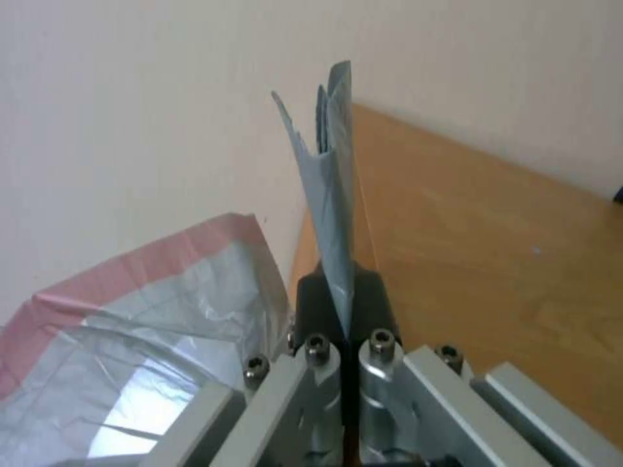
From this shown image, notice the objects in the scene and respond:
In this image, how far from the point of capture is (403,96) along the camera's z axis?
38.5 cm

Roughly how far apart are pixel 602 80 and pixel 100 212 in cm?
66.3

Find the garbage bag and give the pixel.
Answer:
[334,189]

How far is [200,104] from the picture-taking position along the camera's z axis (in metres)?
0.375

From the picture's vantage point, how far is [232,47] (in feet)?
1.149

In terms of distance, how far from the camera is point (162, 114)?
1.240ft

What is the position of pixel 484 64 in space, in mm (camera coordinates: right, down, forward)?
(204, -151, 373)

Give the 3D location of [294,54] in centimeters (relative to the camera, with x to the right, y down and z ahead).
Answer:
(-2.1, -15.3, 35.7)

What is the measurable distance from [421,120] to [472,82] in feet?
0.220

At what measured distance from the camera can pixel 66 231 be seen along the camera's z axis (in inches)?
17.32

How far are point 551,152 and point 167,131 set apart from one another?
0.509 meters

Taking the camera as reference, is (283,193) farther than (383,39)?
Yes

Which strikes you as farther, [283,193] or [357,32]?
[283,193]

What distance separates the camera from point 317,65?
0.363 meters

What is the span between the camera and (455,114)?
0.398 m

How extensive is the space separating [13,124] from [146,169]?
0.150m

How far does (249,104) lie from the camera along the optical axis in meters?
0.379
